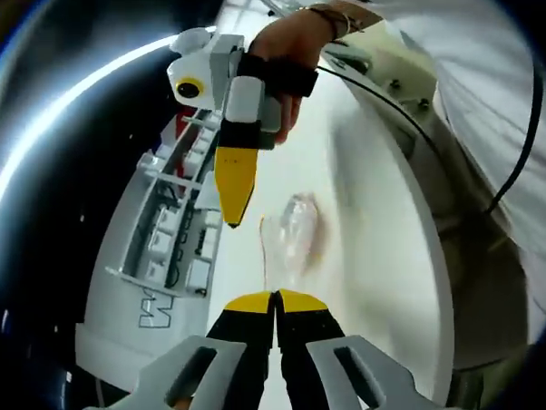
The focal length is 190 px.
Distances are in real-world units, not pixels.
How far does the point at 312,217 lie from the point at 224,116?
12.1 centimetres

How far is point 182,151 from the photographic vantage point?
11.901 ft

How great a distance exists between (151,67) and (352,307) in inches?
178.20

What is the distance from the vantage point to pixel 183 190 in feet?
10.93

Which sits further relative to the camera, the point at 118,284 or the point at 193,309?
the point at 118,284

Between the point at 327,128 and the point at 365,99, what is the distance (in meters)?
0.06

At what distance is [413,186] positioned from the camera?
9.4cm

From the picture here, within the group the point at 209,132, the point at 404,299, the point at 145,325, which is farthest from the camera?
the point at 209,132

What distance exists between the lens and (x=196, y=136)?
13.639ft

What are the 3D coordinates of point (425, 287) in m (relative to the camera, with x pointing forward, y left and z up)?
(0.062, -0.071, -0.038)

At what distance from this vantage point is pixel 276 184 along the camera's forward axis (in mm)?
344

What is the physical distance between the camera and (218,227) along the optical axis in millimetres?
3006

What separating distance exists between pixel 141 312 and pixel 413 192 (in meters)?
3.47

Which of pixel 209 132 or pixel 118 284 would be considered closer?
pixel 118 284

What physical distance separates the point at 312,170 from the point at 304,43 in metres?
0.14

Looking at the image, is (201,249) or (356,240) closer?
(356,240)

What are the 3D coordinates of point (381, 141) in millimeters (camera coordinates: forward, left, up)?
(119, -79, 47)

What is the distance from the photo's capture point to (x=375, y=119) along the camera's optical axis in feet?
0.45

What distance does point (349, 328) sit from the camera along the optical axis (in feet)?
0.32

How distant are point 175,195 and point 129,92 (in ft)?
7.40

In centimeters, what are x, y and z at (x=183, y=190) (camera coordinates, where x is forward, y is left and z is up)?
(333.1, 167.5, 28.4)

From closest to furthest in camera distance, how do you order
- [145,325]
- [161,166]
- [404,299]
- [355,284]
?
[404,299], [355,284], [145,325], [161,166]

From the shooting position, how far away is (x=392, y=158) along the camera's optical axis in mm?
107
